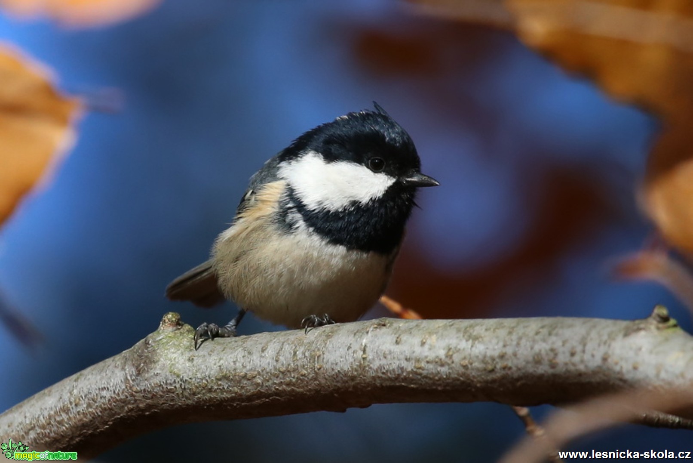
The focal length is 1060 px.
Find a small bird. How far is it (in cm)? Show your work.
Location: (313, 229)
Opposite edges: (194, 344), (409, 137)
Span in pixels = √((409 - 194)² + (344 - 137)²) = 298 px
True span ≈ 6.1 cm
Depth = focal length × true span / span in pixels = 1060 × 6.1 / 298 = 21.7 cm
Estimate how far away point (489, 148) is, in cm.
23.5
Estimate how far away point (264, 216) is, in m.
0.217
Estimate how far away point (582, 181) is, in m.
0.227
